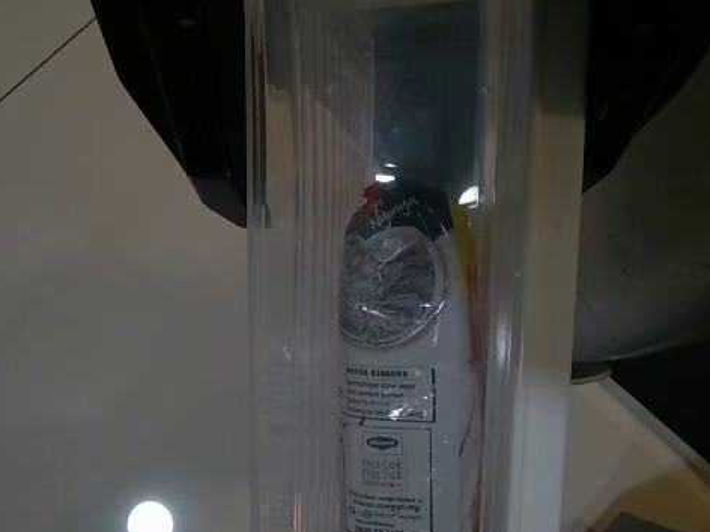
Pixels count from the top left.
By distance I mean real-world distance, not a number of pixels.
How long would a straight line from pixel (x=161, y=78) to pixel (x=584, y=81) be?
6 cm
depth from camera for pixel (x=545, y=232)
9 cm
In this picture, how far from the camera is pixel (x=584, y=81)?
8 cm
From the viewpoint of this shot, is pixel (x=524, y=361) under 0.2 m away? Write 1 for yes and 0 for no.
1
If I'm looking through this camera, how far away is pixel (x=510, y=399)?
10 cm
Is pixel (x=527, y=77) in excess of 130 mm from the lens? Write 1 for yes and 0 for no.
0
